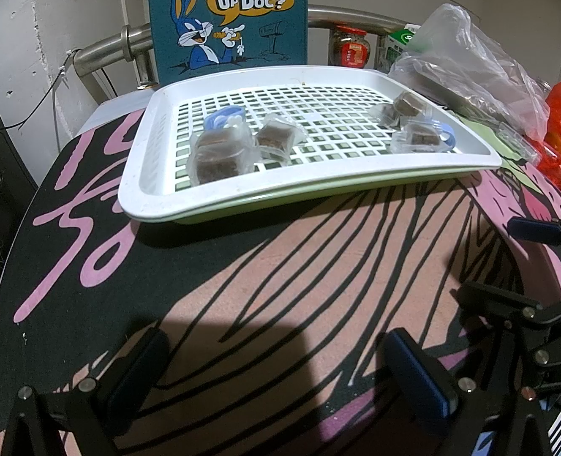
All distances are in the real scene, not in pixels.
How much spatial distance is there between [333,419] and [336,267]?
78 millimetres

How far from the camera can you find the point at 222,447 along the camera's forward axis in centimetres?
7.5

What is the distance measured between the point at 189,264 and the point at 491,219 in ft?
0.772

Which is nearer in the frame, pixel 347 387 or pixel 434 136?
pixel 347 387

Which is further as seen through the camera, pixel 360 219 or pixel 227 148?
pixel 360 219

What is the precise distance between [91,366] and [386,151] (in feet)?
0.829

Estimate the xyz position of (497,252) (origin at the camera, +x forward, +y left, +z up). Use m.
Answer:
(0.145, -0.164, -0.013)

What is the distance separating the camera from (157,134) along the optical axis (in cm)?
19.5

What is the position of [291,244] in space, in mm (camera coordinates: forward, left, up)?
(148, -6, -9)

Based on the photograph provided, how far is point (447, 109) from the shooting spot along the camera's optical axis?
34.1cm

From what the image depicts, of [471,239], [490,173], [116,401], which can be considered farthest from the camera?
[490,173]

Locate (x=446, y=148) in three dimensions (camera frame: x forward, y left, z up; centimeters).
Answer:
(17.4, -13.4, 6.9)

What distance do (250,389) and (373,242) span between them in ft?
0.349

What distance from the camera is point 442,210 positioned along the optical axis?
0.171 metres

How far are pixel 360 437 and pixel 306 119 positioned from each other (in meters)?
0.249

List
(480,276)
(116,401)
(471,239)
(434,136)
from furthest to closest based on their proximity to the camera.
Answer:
(434,136) → (471,239) → (480,276) → (116,401)

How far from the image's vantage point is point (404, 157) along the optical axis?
148 mm

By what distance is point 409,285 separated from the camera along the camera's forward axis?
0.129 meters

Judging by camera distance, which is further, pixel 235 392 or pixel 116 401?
pixel 235 392

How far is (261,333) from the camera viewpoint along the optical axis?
11.2 centimetres

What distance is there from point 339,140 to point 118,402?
0.223 meters

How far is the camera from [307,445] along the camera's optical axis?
0.077 meters

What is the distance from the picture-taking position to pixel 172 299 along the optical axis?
0.403ft
